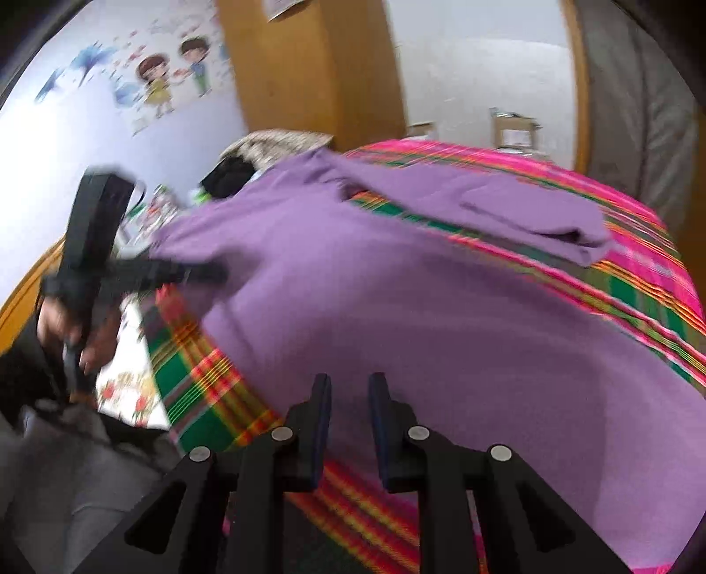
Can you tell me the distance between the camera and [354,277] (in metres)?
0.21

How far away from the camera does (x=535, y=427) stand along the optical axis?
0.341 ft

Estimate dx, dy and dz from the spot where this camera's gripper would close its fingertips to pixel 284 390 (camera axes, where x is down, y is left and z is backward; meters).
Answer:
(0.011, 0.039, -0.022)

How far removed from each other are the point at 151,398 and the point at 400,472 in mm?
724

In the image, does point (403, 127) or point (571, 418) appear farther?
point (403, 127)

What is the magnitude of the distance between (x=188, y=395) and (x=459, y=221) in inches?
11.46

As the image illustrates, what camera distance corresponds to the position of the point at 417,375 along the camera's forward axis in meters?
0.14

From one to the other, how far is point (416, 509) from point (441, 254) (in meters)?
0.17

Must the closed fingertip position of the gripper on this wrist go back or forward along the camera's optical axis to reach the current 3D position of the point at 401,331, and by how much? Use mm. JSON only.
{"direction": "forward", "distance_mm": 31}

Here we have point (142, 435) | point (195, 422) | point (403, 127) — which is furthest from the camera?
point (403, 127)

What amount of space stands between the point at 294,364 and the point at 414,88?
1.63m

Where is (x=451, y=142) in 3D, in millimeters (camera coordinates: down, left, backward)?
(-919, -558, -1206)

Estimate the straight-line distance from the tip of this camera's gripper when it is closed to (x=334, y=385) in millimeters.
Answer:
20

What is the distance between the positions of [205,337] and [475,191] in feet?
1.07

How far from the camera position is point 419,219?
0.922 ft

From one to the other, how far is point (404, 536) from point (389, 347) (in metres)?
0.10

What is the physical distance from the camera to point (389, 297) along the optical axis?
0.18 meters

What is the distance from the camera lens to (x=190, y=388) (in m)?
0.17

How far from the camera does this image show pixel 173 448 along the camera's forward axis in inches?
9.46

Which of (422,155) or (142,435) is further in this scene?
(422,155)

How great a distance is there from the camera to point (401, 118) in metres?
1.24

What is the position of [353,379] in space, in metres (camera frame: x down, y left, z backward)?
(0.038, -0.002, -0.146)

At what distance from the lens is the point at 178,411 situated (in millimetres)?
152

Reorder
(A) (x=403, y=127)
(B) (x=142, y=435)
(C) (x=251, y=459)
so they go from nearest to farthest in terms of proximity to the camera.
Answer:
(C) (x=251, y=459)
(B) (x=142, y=435)
(A) (x=403, y=127)

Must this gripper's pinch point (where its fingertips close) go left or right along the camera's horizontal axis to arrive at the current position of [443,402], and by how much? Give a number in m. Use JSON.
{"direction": "right", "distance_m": 0.047}

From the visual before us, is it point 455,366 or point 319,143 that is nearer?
point 455,366

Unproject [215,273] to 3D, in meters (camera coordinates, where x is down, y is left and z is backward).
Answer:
(-0.032, 0.118, -0.217)
